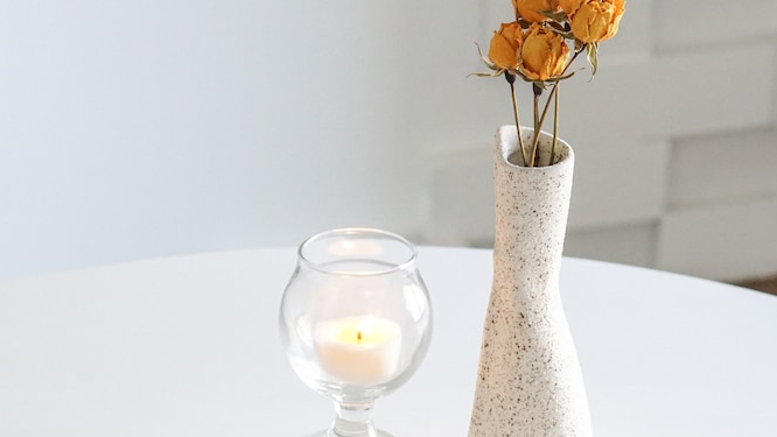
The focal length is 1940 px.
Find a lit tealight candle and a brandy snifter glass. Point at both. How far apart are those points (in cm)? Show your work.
Lit tealight candle: at (358, 349), depth ≈ 86.2 cm
Brandy snifter glass: at (355, 338), depth ≈ 86.5 cm
Gap across the image ≈ 0.5 cm
Depth gap = 86.5 - 86.2 = 0.3 cm
Total distance = √(gap across the image² + depth gap²) = √(0.5² + 0.3²) = 0.6 cm
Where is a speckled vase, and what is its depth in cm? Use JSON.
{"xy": [529, 346], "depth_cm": 84.7}
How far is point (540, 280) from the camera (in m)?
0.844
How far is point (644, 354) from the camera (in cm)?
100.6
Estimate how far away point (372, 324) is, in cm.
86.9
